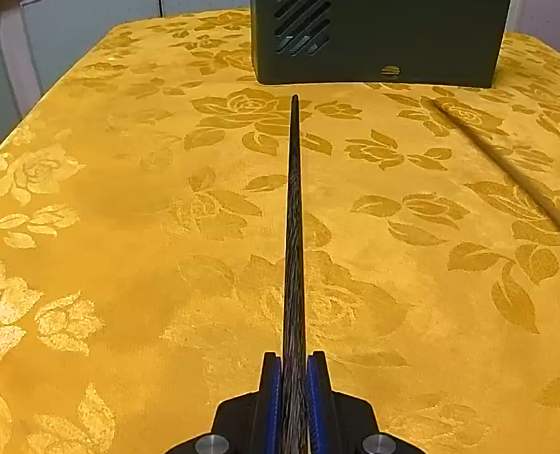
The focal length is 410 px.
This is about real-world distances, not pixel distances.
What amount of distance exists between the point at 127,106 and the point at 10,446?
24.5 cm

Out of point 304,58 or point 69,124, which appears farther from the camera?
point 304,58

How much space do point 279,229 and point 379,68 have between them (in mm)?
196

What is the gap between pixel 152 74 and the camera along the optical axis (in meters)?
0.333

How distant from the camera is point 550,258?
6.52 inches

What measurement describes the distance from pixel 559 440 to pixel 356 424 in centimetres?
8.4

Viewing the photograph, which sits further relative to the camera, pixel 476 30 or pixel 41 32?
pixel 41 32

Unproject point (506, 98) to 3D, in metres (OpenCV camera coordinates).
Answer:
(0.195, -0.116, 0.310)

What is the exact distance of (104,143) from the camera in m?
0.244

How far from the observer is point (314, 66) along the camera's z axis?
0.300 m

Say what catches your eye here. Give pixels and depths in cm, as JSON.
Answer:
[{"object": "dark chopstick", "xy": [294, 237], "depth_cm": 17.4}, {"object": "dark green utensil holder", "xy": [417, 16], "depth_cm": 27.6}, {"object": "yellow floral tablecloth", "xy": [101, 251], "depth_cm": 17.1}]

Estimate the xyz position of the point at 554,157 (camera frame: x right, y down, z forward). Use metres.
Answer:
(0.189, -0.053, 0.239)

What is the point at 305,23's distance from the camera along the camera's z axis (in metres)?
0.275

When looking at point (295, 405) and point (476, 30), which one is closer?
point (295, 405)

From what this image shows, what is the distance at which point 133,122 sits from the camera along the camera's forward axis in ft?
0.864

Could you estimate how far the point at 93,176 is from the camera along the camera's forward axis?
0.710ft

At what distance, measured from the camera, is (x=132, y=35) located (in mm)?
452

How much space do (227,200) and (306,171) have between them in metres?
0.045
